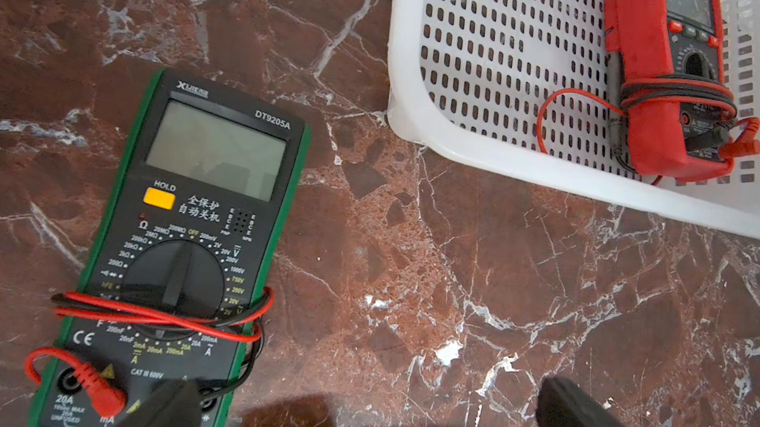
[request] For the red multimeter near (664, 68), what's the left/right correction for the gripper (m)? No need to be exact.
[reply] Right: 0.23 metres
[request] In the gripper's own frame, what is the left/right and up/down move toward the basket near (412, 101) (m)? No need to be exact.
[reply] Right: 0.02 metres; up: 0.06 metres
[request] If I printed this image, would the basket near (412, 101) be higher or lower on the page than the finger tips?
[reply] Higher
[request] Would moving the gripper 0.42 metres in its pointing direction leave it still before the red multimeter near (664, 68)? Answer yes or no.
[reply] No
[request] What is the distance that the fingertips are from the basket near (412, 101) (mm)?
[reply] Approx. 99 millimetres
